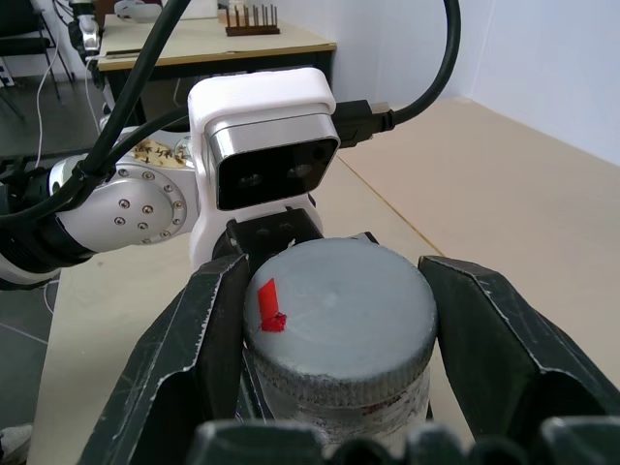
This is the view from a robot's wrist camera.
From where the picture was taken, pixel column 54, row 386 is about 304 mm away.
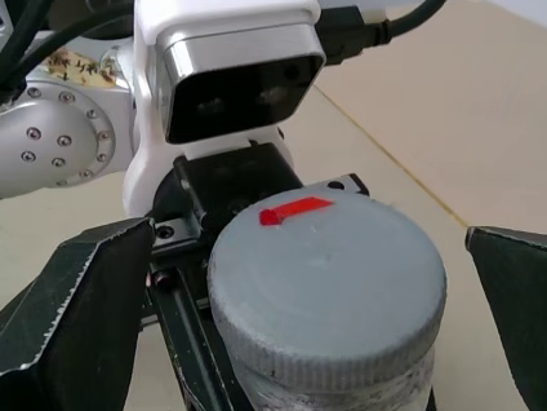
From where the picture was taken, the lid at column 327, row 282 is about 99 mm away.
